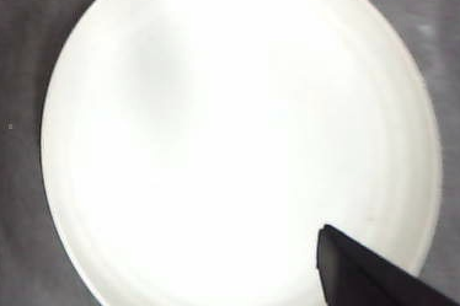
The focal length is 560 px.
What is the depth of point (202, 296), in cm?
27.0
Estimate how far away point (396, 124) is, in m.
0.301
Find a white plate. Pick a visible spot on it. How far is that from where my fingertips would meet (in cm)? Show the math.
Where the fingertips would meet: pixel (163, 244), depth ≈ 12.3 cm
White plate: pixel (236, 108), depth ≈ 29.4 cm
Forward = object depth - fingertip depth = 29.4 - 12.3 = 17.1 cm
Right of the fingertips ≈ 4.0 cm
Down from the fingertips ≈ -3.0 cm
Straight-line distance = sqrt(forward^2 + right^2 + down^2) = sqrt(17.1^2 + 4.0^2 + (-3.0)^2) = 17.8 cm
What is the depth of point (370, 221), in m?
0.293
